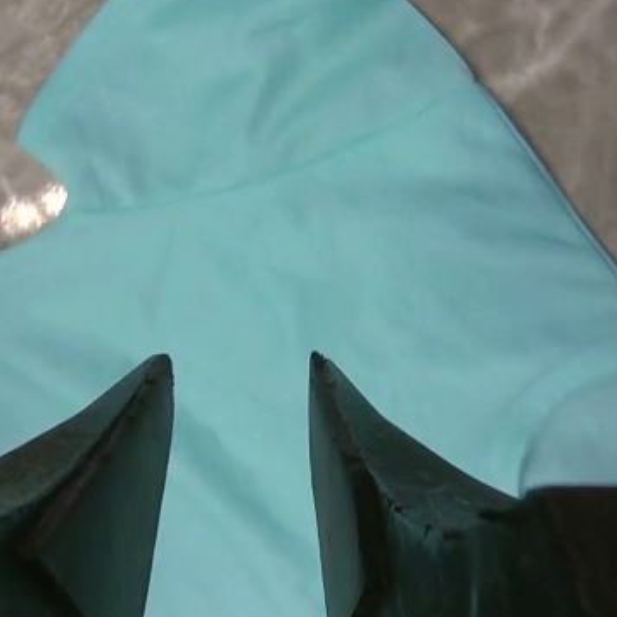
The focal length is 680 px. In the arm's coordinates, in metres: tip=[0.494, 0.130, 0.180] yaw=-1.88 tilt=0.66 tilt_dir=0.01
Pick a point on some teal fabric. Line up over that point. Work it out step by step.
Teal fabric: at (296, 178)
Where the gripper would land: (340, 239)
Gap right in the picture ≈ -0.020 m
Gap up in the picture ≈ 0.026 m
Picture right, in the arm's axes = (cos(yaw), sin(yaw)) = (cos(-1.88), sin(-1.88)) = (-0.304, -0.953)
Picture up, in the arm's axes = (-sin(yaw), cos(yaw)) = (0.953, -0.304)
Move = gap right × picture right + gap up × picture up = -0.020 × (-0.304, -0.953) + 0.026 × (0.953, -0.304) = (0.031, 0.011) m
Goal = tip + move = (0.494, 0.130) + (0.031, 0.011) = (0.525, 0.141) m
Length of the move = √(0.031² + 0.011²) = 0.033 m
Already lined up (within 0.02 m)? 0.033 ≥ 0.02, so no
